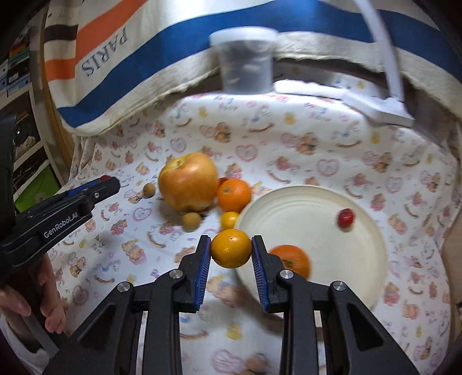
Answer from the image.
If you pull the tiny red fruit at 345,219 toward the centre of the photo, on which side of it are you, right or left?
Answer: left
Swiping on a touchscreen showing this image from the tiny red fruit at 345,219 straight over to the orange at 233,193, would the swipe go right or left?
Answer: left
